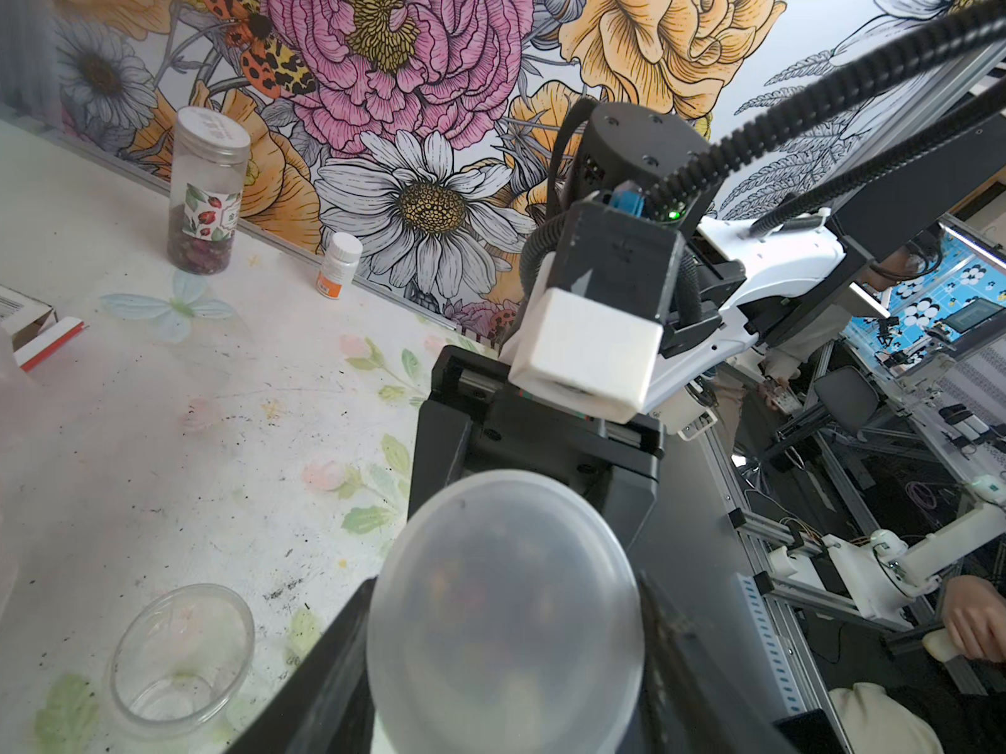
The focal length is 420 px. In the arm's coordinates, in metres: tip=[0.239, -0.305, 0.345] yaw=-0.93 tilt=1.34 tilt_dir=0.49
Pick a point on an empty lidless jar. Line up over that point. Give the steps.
Empty lidless jar: at (183, 658)
Where the gripper would land: (512, 604)
Gap right in the picture ~ -0.062 m
Gap up in the picture ~ 0.019 m (measured parallel to the ground, though from here the point appears below the landing spot)
Picture right, in the arm's axes = (cos(yaw), sin(yaw)) = (cos(-0.93), sin(-0.93)) = (0.598, -0.802)
Picture up, in the arm's axes = (-sin(yaw), cos(yaw)) = (0.802, 0.598)
Move = gap right * picture right + gap up * picture up = -0.062 * (0.598, -0.802) + 0.019 * (0.802, 0.598) = (-0.022, 0.061) m
Goal = tip + move = (0.239, -0.305) + (-0.022, 0.061) = (0.217, -0.244) m
Length of the move = sqrt((-0.022)**2 + 0.061**2) = 0.065 m
Lined up to begin with (within 0.02 m)? 0.065 >= 0.02, so no
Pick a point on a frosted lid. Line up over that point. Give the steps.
Frosted lid: at (503, 601)
Where the gripper would land: (512, 604)
Gap right in the picture ~ -0.009 m
Gap up in the picture ~ -0.004 m
Picture right, in the arm's axes = (cos(yaw), sin(yaw)) = (cos(-0.93), sin(-0.93)) = (0.598, -0.802)
Picture up, in the arm's axes = (-sin(yaw), cos(yaw)) = (0.802, 0.598)
Move = gap right * picture right + gap up * picture up = -0.009 * (0.598, -0.802) + (-0.004) * (0.802, 0.598) = (-0.009, 0.005) m
Goal = tip + move = (0.239, -0.305) + (-0.009, 0.005) = (0.230, -0.300) m
Length of the move = sqrt((-0.009)**2 + 0.005**2) = 0.010 m
Lined up to begin with (within 0.02 m)? 0.010 < 0.02, so yes
